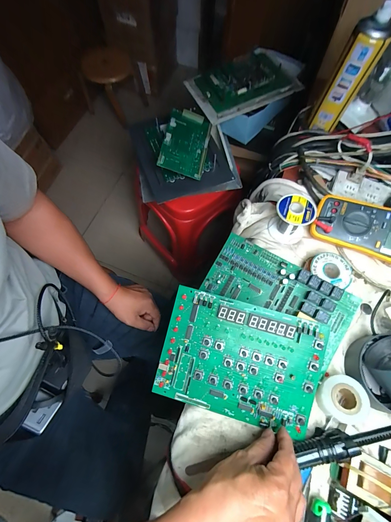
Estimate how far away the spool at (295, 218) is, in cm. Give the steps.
Edges: (292, 193), (292, 243)
True size ~ 8.9 cm
Apparent size = 243 - 193 = 50 px
Focal length ~ 240 px
Depth = focal length * true size / apparent size = 240 * 8.9 / 50 = 42.7 cm
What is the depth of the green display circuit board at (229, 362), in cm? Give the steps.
Edges: (164, 340), (318, 383)
True size ~ 22.5 cm
Apparent size = sqrt((318 - 164)**2 + (383 - 340)**2) = 160 px
Depth = focal length * true size / apparent size = 240 * 22.5 / 160 = 33.8 cm
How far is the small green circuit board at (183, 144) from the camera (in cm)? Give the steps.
Edges: (194, 112), (177, 173)
True size ~ 17.3 cm
Apparent size = sqrt((194 - 177)**2 + (173 - 112)**2) = 63 px
Depth = focal length * true size / apparent size = 240 * 17.3 / 63 = 65.9 cm
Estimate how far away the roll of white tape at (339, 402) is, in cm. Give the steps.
Edges: (316, 399), (369, 399)
True size ~ 7.5 cm
Apparent size = 369 - 316 = 53 px
Depth = focal length * true size / apparent size = 240 * 7.5 / 53 = 34.0 cm
